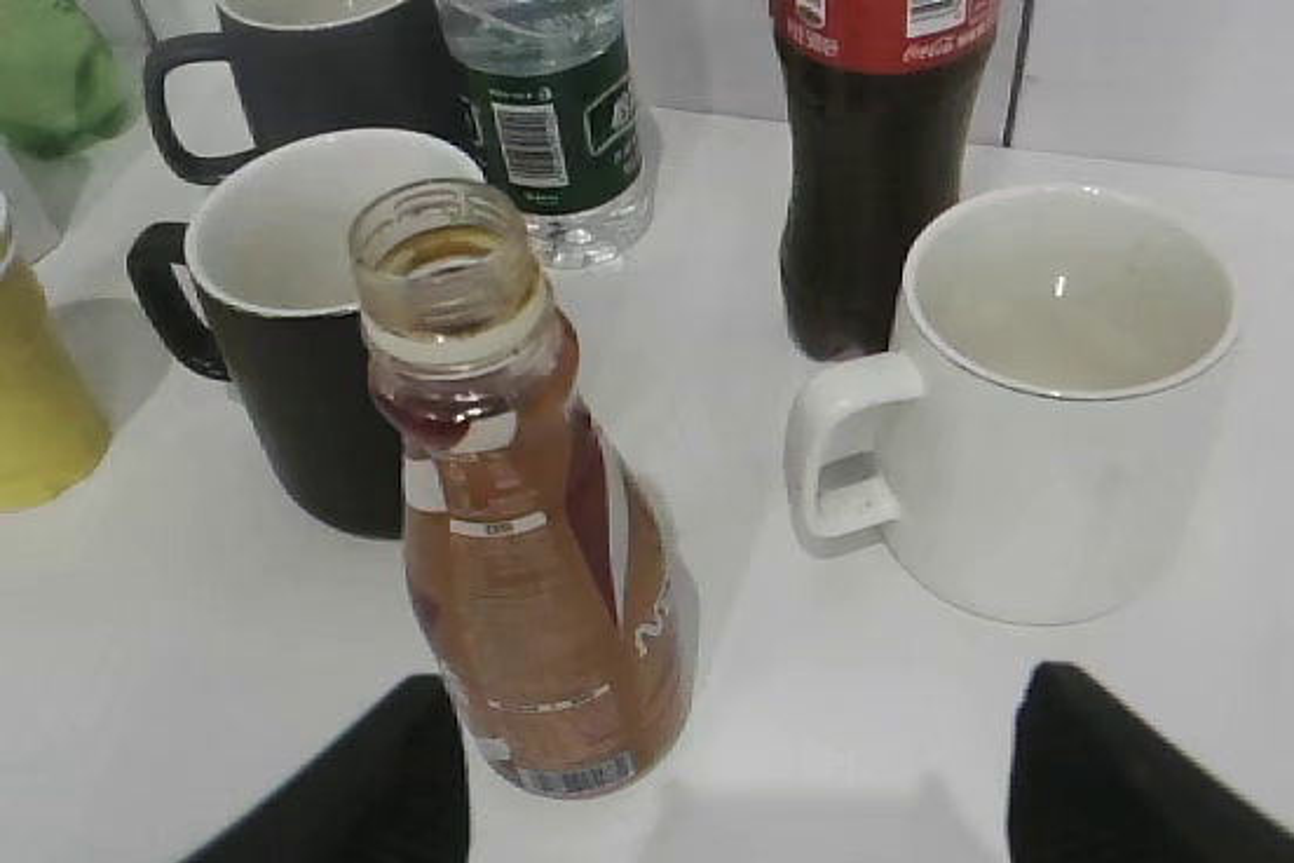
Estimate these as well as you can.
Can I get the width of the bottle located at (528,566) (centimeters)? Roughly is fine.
4 cm.
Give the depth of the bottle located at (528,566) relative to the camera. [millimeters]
209 mm.
